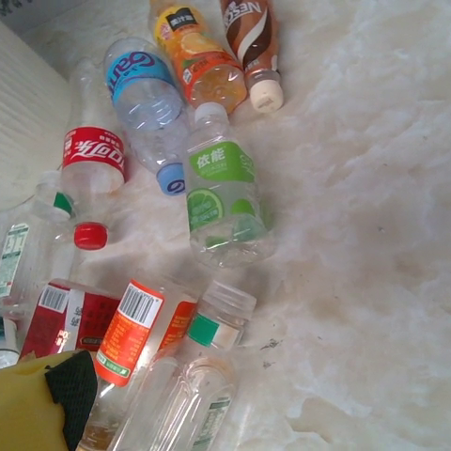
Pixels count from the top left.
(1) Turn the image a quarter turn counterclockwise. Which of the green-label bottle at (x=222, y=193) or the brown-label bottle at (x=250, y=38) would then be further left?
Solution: the brown-label bottle
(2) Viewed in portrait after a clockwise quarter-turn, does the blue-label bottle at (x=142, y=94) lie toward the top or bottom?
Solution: top
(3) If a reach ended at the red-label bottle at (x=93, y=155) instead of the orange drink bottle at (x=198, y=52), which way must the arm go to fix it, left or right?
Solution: right
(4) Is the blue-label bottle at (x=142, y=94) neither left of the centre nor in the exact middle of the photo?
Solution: no
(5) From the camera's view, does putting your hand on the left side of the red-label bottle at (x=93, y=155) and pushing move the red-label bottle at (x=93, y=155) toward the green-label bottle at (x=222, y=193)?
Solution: yes
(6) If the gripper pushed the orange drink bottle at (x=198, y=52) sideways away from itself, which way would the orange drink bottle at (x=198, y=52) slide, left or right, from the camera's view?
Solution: left
